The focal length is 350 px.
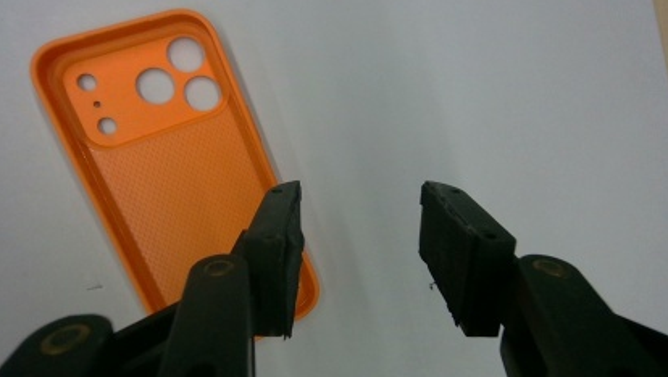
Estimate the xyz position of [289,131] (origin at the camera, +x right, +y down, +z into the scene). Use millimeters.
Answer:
(-22, -29, 177)

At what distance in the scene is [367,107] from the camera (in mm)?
188

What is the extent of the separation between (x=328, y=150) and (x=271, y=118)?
0.108 feet

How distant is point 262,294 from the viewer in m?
0.071

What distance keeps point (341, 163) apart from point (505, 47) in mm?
127

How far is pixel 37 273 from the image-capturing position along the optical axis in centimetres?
14.8

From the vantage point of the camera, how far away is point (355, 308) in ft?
0.614

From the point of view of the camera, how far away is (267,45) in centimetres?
17.4

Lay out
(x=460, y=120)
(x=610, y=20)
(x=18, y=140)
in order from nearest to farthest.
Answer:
(x=18, y=140)
(x=460, y=120)
(x=610, y=20)

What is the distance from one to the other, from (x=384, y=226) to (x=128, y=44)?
15.1cm

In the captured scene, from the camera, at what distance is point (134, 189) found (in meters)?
0.156

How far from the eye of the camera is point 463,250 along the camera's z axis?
0.248 ft

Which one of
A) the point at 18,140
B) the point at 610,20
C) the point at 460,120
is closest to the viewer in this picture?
the point at 18,140

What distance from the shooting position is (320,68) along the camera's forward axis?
181mm

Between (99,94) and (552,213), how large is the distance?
0.258 meters

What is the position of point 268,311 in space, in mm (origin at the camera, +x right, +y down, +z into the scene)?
(-13, 25, 72)

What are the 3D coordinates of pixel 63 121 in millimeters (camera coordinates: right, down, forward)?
(-114, -28, 145)

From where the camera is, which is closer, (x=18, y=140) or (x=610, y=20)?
(x=18, y=140)

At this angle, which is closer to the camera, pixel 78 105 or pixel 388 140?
pixel 78 105

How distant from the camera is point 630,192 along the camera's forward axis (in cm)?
23.9

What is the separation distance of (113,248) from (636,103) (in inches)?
12.96

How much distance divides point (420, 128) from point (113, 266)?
16.8 cm
